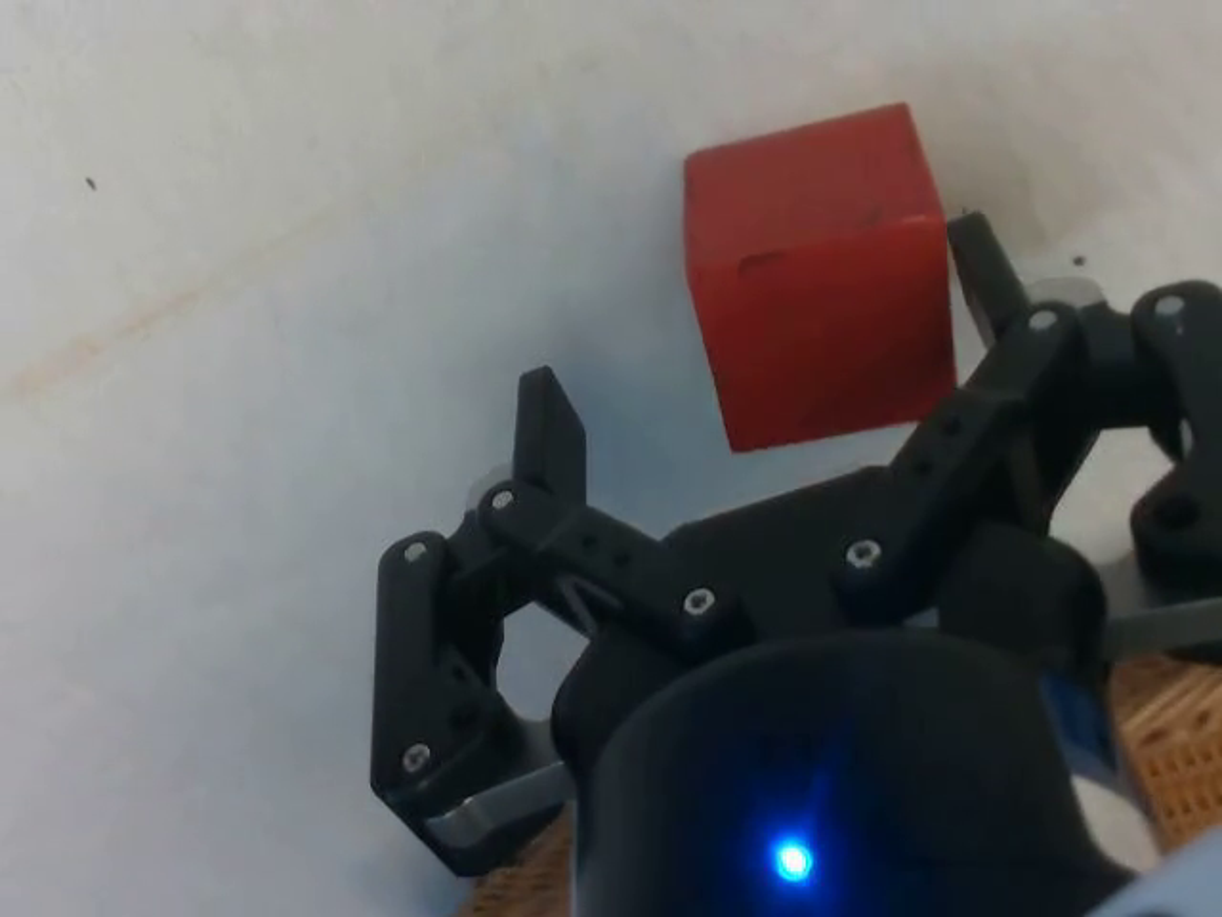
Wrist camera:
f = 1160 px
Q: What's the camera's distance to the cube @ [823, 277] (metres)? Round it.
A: 0.22 metres
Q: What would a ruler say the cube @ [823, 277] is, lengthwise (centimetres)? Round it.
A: 7 centimetres
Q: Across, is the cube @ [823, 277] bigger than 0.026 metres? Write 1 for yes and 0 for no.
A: 1
